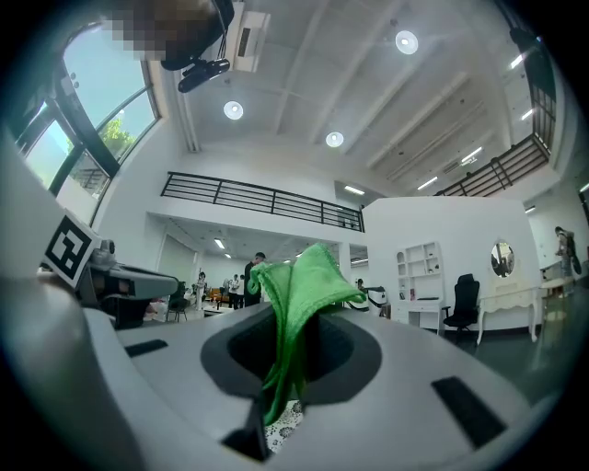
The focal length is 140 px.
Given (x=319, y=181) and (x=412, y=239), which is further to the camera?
(x=319, y=181)

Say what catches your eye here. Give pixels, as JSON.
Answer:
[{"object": "cloth", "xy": [293, 304]}]

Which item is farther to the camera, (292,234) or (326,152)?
(326,152)

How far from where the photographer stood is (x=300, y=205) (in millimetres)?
3889

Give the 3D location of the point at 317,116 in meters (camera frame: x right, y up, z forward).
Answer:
(0.710, 3.751, 3.613)

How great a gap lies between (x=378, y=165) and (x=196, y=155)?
682.5cm

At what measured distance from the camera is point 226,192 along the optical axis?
3227mm

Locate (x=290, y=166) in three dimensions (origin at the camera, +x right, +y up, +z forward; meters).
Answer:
(-0.145, 2.200, 4.231)

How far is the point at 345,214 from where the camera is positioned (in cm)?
433.0

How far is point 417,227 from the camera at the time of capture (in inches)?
96.87

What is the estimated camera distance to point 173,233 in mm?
3678

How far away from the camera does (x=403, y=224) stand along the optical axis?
2.806 metres

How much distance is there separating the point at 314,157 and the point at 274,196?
2.310 metres

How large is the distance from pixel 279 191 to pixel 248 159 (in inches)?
59.67

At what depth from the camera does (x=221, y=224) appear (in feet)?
9.353

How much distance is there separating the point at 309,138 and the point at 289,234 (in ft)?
12.139

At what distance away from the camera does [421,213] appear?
2385 millimetres
